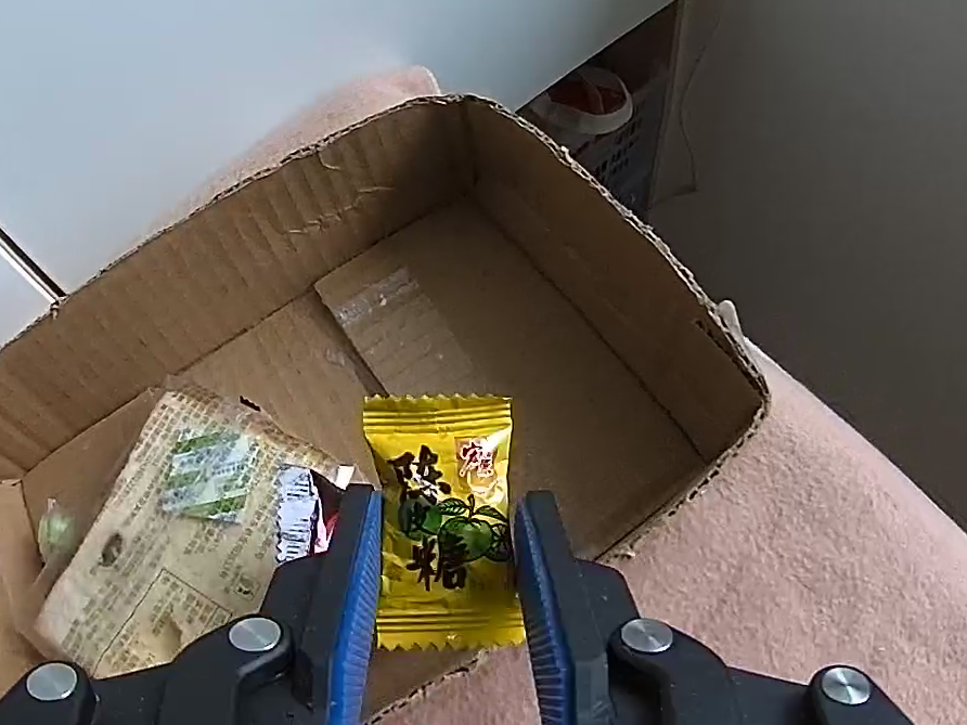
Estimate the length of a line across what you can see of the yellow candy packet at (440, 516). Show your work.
Physical size: about 4.6 cm
Opposite edges: (435, 396), (447, 646)
Apparent size = sqrt((447 - 435)^2 + (646 - 396)^2) = 250 px
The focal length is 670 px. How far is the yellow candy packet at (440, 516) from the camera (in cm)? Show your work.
Depth = focal length * physical size / apparent size = 670 * 4.6 / 250 = 12.3 cm
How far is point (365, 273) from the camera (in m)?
0.27
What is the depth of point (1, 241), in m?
0.26
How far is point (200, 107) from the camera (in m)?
0.30
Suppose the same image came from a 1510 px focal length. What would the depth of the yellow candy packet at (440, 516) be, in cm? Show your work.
Depth = focal length * physical size / apparent size = 1510 * 4.6 / 250 = 27.8 cm
